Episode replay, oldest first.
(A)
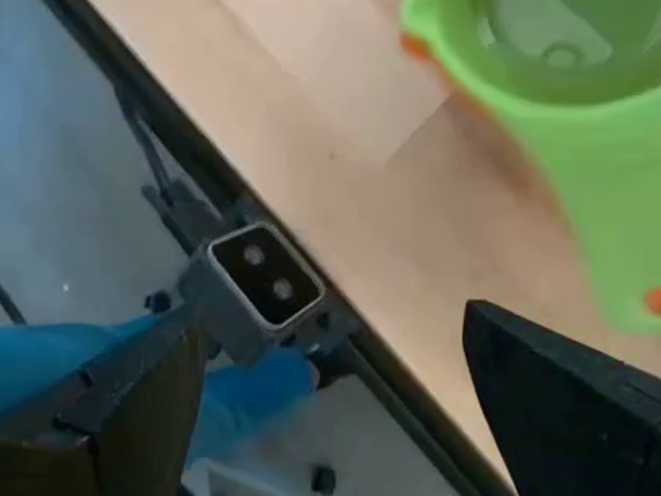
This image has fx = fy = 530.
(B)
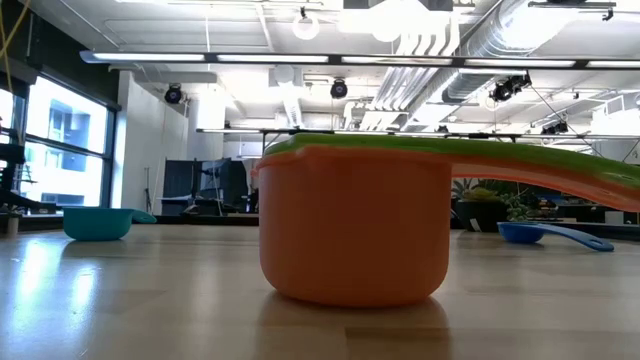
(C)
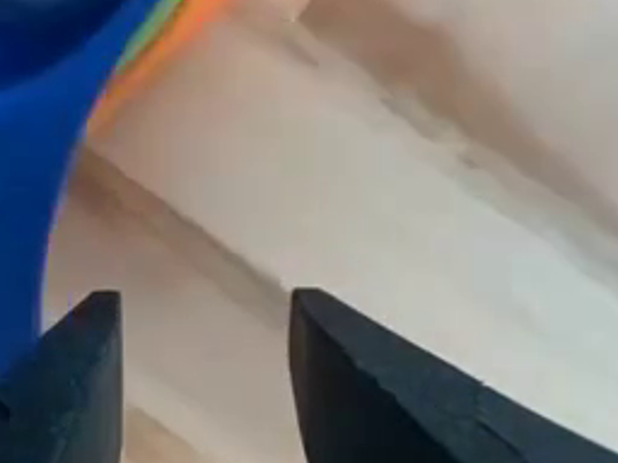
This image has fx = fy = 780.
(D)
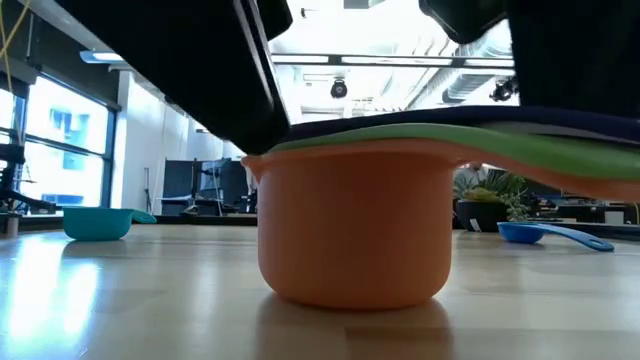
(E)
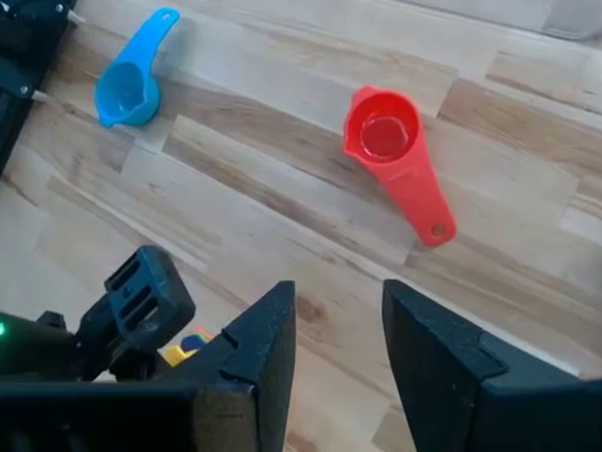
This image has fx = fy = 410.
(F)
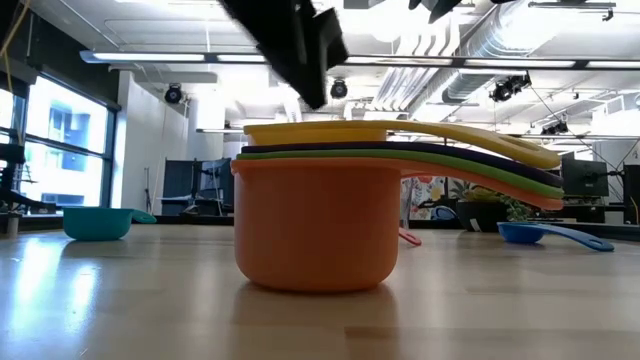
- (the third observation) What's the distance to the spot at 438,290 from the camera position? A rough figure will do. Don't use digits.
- sixteen centimetres
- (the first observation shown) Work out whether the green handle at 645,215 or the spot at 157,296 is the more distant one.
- the spot at 157,296
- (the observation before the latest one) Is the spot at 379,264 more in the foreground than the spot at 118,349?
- no
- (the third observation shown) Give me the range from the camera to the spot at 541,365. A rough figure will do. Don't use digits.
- sixteen centimetres
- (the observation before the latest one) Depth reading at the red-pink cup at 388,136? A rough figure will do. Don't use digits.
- thirty-four centimetres
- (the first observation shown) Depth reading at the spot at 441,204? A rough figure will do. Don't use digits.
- twenty-one centimetres
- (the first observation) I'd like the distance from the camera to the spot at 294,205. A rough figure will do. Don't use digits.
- twenty-three centimetres
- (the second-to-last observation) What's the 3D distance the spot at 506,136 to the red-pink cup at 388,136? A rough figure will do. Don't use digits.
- nine centimetres
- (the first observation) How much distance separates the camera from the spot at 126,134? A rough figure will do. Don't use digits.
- twenty-five centimetres
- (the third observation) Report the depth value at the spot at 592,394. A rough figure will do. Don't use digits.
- sixteen centimetres
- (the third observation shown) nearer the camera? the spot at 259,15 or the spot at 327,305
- the spot at 327,305
